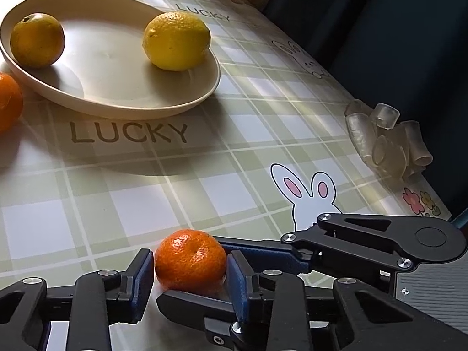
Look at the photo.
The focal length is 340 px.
Looking at the lemon at pixel <176, 42>, how wide is it?
2.3 inches.
What is the depth value of the lemon at pixel <176, 42>?
10.5 inches.
